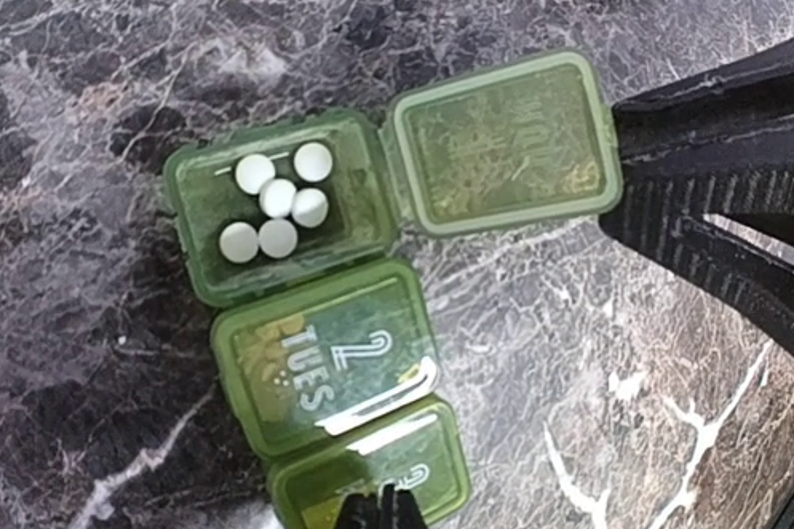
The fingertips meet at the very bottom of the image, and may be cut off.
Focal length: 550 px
In gripper coordinates, how is the marble offset from the fingertips in m? Answer: left 0.062 m; up 0.088 m; forward 0.049 m
What move in the plane perpendicular to the gripper's axis makes the tool tip face the green pill box located at [504, 147] head-on in m? Answer: right 0.022 m; up 0.060 m
Is the closest approach of the TCP's axis to the lid located at [411, 451] within 0.02 m? Answer yes or no. Answer: yes
